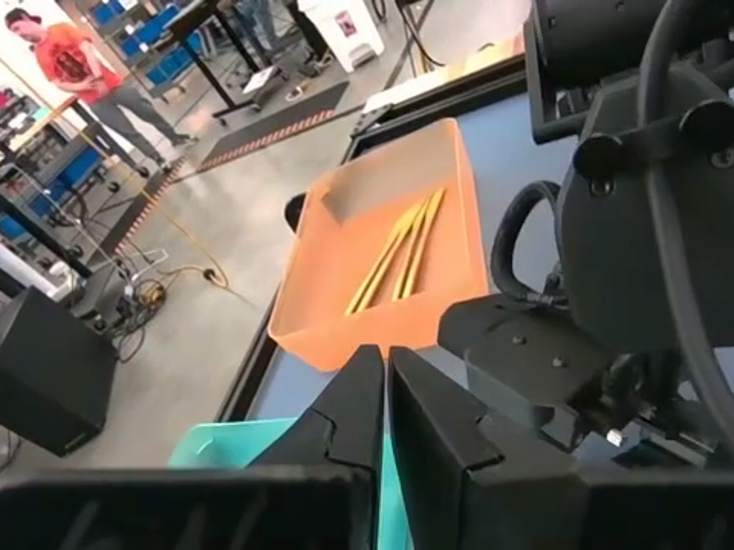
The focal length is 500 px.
From the lens, pixel [298, 122] is about 12 ft away.
Pixel [168, 376] lies at roughly 7 ft from the camera.
Between pixel [719, 100] and pixel [279, 226], the one that comes first in depth is pixel [719, 100].
